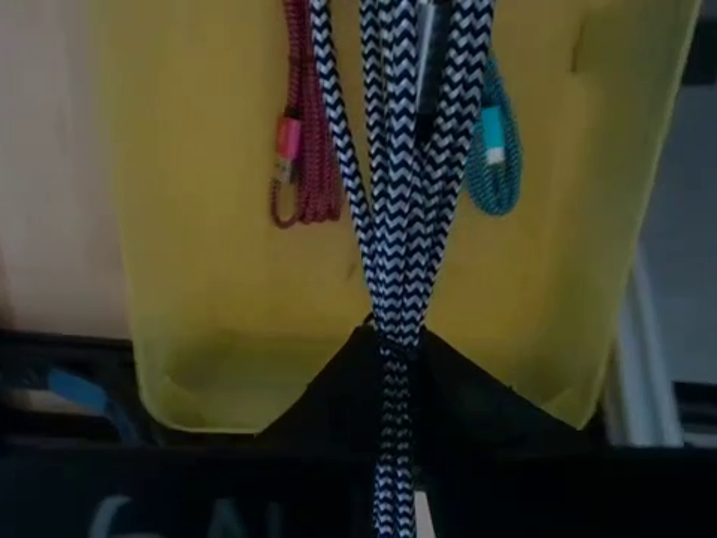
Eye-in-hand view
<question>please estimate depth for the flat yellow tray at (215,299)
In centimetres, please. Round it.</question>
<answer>It's 25cm away.</answer>
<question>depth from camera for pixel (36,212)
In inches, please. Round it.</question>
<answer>9in or so.</answer>
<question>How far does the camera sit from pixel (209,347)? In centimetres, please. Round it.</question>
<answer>I'd estimate 25cm.</answer>
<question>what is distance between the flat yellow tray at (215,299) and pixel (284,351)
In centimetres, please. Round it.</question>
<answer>That's roughly 5cm.</answer>
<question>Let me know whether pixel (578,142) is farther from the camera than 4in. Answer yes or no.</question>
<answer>Yes.</answer>
